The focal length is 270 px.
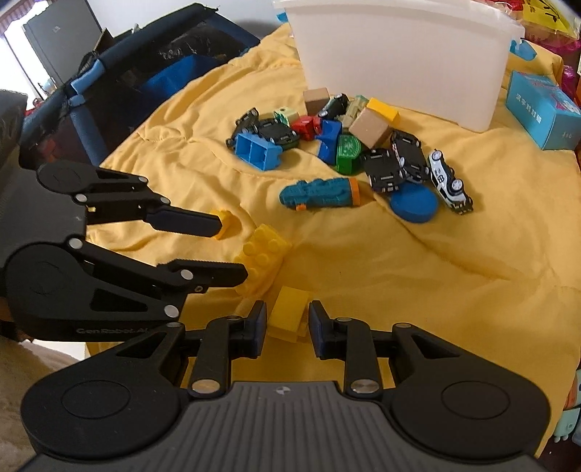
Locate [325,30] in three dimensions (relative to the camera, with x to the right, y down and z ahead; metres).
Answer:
(0.041, -0.235, 0.227)

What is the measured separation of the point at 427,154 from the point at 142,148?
0.368 metres

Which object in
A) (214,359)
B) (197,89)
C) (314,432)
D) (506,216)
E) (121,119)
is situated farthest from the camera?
(121,119)

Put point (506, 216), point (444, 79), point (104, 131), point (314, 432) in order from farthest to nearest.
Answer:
point (104, 131), point (444, 79), point (506, 216), point (314, 432)

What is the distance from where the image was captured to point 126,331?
9.9 cm

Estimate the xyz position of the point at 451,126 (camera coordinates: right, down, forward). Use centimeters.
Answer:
(18.3, -13.2, 24.2)

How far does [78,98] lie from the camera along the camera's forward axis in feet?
1.212

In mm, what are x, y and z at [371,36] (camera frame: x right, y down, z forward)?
(86, -214, 208)

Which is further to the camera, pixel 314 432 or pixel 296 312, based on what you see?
pixel 296 312

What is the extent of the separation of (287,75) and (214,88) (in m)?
0.123

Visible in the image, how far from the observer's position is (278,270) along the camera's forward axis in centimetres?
19.3

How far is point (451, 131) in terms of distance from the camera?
0.783ft

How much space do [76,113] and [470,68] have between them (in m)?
0.654

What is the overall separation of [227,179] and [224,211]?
0.049m

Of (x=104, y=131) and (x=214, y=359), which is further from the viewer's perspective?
(x=104, y=131)

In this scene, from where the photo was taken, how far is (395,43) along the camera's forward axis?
201mm

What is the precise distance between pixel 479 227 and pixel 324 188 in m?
0.131

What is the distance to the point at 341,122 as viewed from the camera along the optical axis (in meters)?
0.256

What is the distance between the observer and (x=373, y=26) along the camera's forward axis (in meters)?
0.196

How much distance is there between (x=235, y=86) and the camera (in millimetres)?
371

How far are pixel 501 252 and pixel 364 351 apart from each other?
6.51 inches

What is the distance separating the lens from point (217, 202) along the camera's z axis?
242mm

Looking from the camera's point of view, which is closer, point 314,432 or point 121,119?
point 314,432
